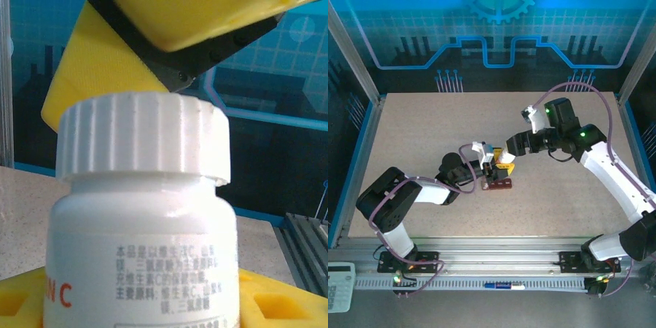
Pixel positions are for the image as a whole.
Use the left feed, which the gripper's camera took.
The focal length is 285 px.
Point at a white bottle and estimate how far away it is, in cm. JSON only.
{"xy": [144, 219], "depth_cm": 4.6}
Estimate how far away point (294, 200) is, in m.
0.63
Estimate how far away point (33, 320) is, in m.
0.06
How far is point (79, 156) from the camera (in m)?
0.05
